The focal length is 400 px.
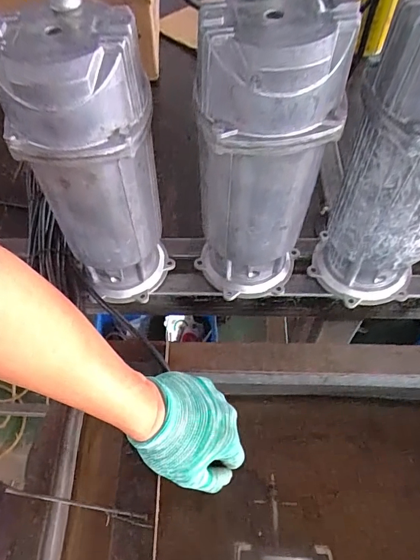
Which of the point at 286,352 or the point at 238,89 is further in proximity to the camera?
the point at 286,352

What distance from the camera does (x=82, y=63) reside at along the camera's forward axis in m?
0.326

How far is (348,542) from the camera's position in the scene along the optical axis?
0.480m

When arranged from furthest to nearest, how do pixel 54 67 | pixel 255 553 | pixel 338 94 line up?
pixel 255 553 > pixel 338 94 > pixel 54 67

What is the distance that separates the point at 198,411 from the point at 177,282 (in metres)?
0.231

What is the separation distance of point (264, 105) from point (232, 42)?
0.049 meters

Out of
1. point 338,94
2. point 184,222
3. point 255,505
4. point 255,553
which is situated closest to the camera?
point 338,94

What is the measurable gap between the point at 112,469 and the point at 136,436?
213 mm

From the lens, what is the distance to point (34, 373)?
25.3 centimetres

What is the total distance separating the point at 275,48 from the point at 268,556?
50.1 centimetres

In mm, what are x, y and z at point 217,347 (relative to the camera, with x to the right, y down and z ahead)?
(9, 87, 501)

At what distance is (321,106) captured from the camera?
0.367 meters

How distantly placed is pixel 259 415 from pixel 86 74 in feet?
1.396

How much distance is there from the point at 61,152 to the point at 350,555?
0.562 metres

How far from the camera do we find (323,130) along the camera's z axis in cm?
37.2

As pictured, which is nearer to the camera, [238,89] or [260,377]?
[238,89]

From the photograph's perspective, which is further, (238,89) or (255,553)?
(255,553)

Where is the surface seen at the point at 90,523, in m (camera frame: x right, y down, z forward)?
(-0.152, 0.309, 0.458)

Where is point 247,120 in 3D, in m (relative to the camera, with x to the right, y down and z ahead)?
(0.028, -0.124, 0.356)

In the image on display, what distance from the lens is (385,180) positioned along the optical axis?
411mm

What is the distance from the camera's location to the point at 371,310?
0.577 m

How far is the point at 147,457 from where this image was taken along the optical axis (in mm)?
354

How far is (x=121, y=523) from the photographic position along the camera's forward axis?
1.203ft
